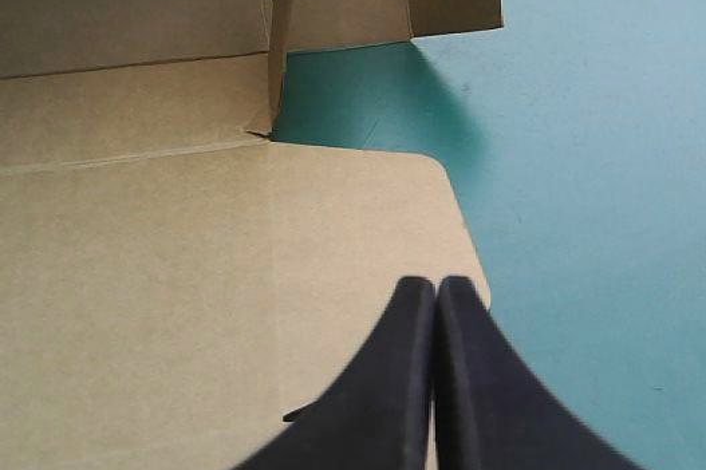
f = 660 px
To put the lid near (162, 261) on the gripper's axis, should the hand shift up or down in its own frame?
down
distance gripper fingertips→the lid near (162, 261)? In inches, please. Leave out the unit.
9.6
